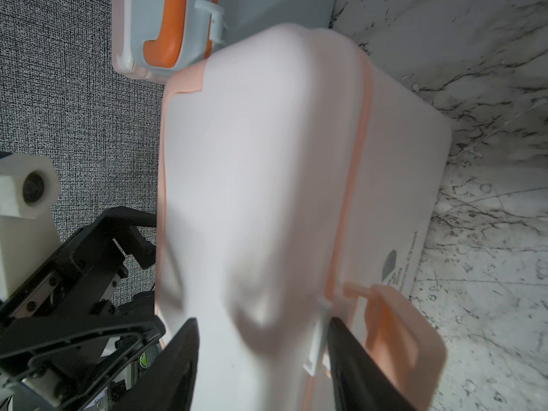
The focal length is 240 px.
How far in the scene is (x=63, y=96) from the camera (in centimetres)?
52.3

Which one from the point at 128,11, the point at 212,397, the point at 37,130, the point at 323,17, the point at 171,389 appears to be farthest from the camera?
the point at 37,130

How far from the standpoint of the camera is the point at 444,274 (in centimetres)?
18.0

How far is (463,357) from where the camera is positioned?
0.572 feet

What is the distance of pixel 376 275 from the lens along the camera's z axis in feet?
0.422

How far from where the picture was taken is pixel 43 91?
50.1 centimetres

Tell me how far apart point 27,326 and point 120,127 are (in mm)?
608

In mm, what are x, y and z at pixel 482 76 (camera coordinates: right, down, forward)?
(136, -78, 159)

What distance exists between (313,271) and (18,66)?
0.732 meters

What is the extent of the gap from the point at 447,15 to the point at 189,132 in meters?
0.197

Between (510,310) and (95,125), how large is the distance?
77.9cm

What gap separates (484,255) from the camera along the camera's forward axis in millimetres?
163

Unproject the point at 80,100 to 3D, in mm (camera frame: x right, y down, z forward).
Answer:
(-471, -238, 547)

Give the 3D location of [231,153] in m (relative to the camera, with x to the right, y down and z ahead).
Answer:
(-0.017, -0.020, 0.093)

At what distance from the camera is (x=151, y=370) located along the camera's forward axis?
68mm

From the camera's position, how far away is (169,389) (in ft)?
0.222

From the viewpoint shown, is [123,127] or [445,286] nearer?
[445,286]

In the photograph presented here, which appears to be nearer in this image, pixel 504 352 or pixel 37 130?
pixel 504 352

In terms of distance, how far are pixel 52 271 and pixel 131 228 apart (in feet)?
0.217

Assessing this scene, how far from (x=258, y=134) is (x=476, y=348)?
202mm

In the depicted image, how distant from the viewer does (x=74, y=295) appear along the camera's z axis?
0.571 feet

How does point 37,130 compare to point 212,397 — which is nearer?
point 212,397

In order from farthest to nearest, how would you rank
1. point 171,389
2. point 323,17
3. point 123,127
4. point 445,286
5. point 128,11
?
point 123,127 > point 128,11 > point 323,17 > point 445,286 > point 171,389
